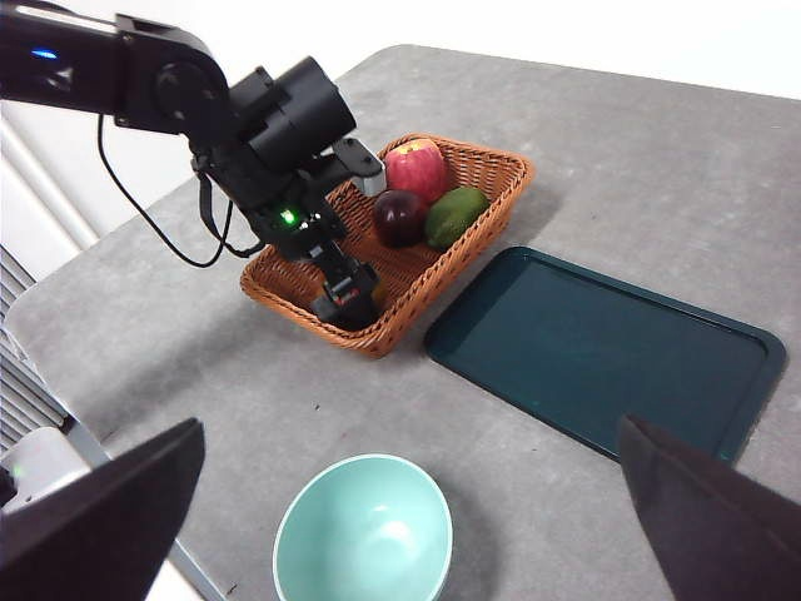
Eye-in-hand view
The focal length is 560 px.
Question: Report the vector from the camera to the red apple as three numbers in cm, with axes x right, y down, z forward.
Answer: (1.0, -14.8, 61.6)

